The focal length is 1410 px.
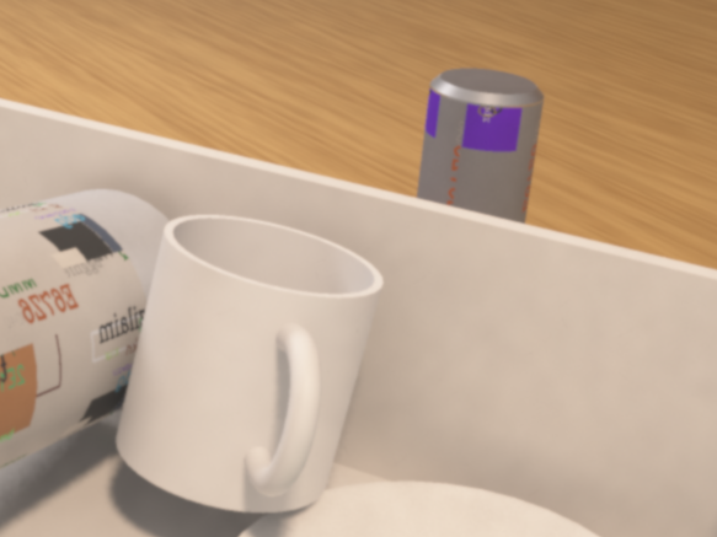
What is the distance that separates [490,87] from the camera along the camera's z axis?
640mm

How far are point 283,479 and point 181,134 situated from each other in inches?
22.27

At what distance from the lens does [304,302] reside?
0.461 meters

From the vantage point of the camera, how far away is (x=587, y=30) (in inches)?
56.51

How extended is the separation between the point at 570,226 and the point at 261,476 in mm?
463

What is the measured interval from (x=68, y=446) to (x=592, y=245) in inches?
8.86

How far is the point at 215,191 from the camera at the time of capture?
0.557 metres

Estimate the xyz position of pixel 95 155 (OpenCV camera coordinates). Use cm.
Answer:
(-10.8, -4.6, 57.7)

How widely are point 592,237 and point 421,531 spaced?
0.388 metres

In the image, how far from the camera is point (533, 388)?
525 millimetres

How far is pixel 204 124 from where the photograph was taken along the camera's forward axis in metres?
1.004

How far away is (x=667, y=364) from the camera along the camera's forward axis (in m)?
0.500

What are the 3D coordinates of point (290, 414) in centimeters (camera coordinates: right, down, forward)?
(-2.1, 4.6, 43.7)

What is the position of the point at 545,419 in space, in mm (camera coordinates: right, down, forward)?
(70, 57, 527)

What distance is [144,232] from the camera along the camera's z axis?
0.537m

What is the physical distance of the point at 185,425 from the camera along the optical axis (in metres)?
0.474
